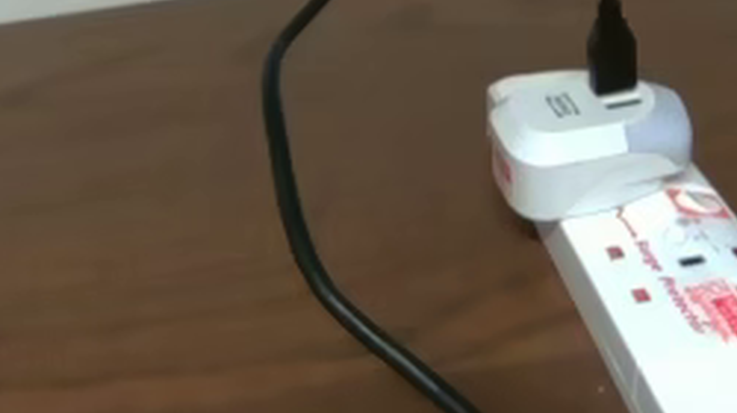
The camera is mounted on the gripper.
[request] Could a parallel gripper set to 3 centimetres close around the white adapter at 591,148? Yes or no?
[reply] no
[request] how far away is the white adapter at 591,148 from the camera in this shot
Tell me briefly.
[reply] The camera is separated from the white adapter at 591,148 by 33.8 centimetres.
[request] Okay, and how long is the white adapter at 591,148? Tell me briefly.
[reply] The real-world length of the white adapter at 591,148 comes to approximately 7.0 centimetres.
